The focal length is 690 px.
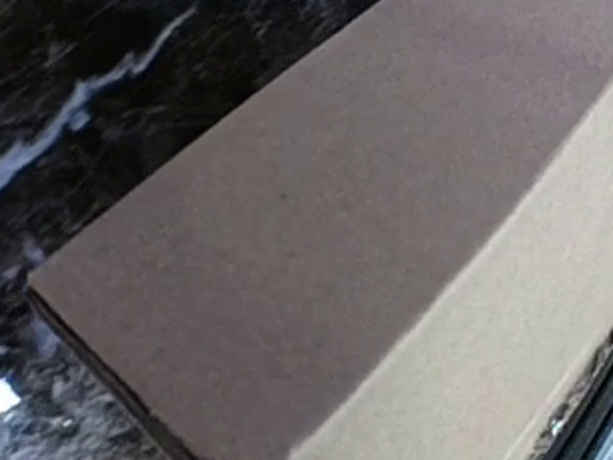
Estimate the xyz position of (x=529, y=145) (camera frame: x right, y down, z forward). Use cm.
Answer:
(3.2, -1.2, 9.5)

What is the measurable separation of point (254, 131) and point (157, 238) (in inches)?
0.92

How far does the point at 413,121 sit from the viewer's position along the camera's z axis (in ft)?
0.331

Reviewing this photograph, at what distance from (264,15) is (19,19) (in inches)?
2.44

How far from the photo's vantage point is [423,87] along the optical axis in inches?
4.16

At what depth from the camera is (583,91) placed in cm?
10.0

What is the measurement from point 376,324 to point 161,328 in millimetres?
27

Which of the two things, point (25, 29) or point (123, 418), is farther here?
point (123, 418)

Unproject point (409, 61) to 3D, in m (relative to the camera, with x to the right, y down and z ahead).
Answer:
(0.017, -0.028, 0.111)

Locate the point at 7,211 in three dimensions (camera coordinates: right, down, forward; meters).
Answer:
(-0.055, -0.003, 0.120)

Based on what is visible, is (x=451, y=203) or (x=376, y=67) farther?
(x=376, y=67)

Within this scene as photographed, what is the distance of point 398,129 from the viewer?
100 mm

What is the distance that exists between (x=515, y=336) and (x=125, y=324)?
61 millimetres

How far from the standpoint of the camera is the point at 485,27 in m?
0.114

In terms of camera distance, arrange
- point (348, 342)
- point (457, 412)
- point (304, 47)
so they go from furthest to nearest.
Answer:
point (304, 47)
point (457, 412)
point (348, 342)

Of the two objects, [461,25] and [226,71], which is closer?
[461,25]

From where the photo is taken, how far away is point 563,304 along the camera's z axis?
122mm

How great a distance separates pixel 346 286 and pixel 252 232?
0.016 metres

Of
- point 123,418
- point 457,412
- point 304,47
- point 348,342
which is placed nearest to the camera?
point 348,342

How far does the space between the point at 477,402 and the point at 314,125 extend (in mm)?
51

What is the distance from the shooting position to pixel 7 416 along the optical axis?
0.404ft

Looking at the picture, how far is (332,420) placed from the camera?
2.91 inches

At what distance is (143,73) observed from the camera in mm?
137
